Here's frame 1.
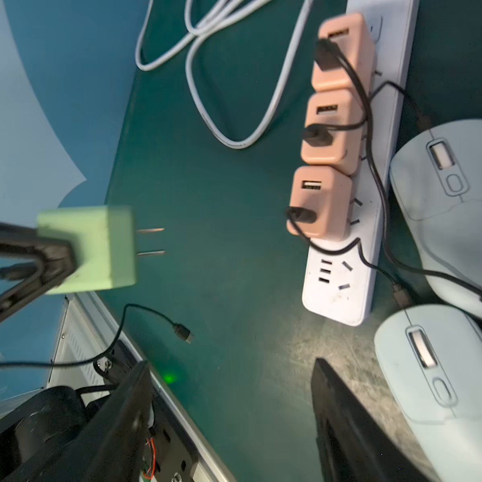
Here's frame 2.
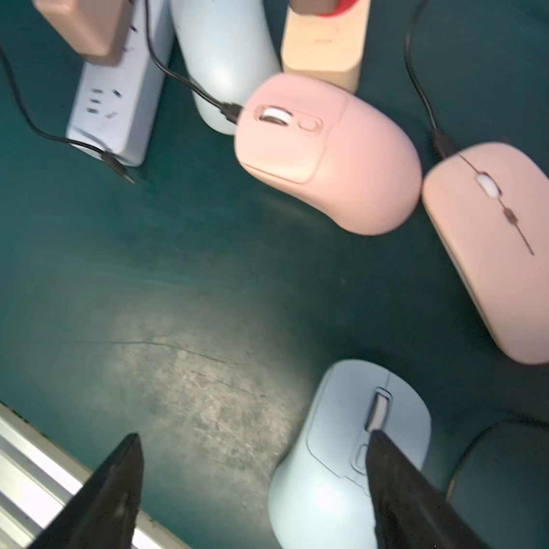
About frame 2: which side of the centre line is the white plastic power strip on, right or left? left
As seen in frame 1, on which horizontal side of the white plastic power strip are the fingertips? left
